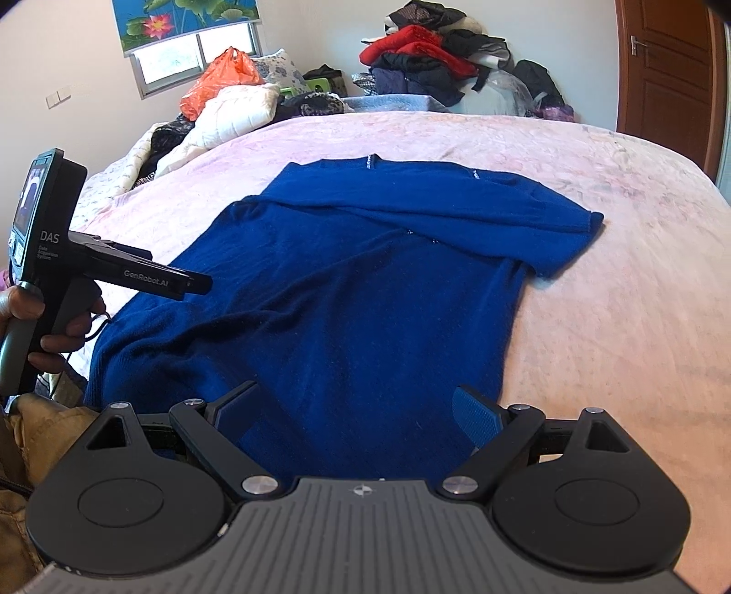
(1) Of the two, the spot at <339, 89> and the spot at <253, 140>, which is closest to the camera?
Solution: the spot at <253, 140>
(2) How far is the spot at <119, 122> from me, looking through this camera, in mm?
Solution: around 1587 mm
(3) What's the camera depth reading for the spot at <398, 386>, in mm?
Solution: around 216 mm
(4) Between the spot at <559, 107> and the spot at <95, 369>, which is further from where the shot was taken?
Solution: the spot at <559, 107>
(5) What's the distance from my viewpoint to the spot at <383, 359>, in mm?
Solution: around 233 mm
